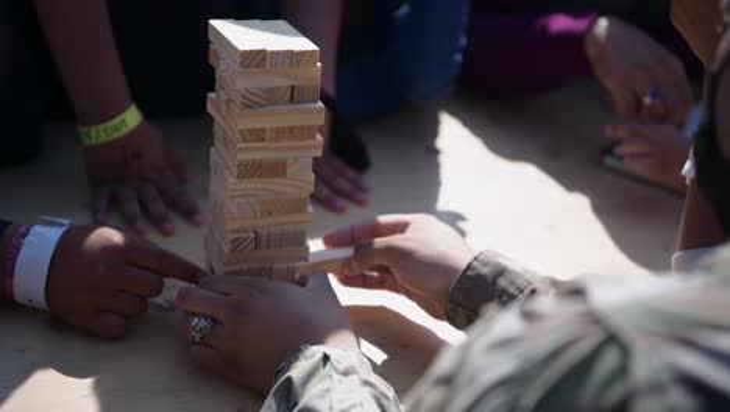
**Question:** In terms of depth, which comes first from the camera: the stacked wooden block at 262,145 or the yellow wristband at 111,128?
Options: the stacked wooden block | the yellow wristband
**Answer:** the stacked wooden block

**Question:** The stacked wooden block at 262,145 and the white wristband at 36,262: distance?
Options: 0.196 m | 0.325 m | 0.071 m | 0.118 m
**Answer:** 0.196 m

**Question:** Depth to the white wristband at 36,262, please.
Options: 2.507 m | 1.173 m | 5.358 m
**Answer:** 1.173 m

